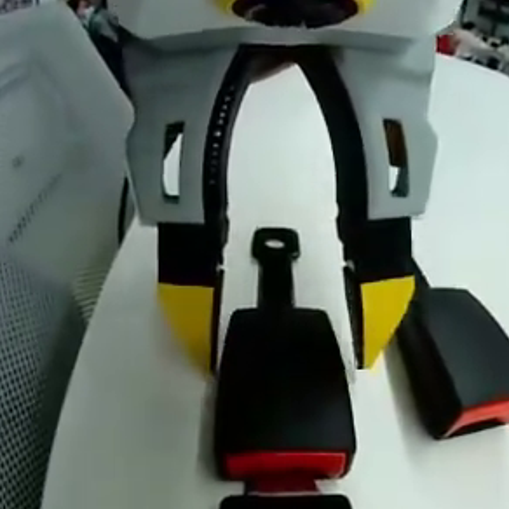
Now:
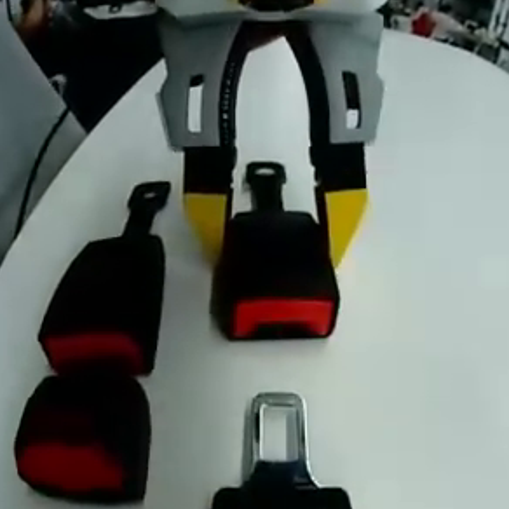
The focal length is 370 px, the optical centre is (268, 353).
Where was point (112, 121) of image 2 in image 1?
hidden
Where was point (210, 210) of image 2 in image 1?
moved
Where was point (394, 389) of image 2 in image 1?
out of view
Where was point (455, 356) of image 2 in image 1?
out of view
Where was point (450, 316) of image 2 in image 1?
out of view
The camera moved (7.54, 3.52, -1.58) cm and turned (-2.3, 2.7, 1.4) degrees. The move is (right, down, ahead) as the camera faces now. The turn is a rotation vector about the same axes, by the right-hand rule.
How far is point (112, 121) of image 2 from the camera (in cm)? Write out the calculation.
In image 1: hidden, so can't triangulate
Estimated depth ≈ 32.6 cm
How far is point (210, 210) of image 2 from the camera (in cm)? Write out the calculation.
In image 1: it moved, so can't triangulate
Estimated depth ≈ 17.0 cm
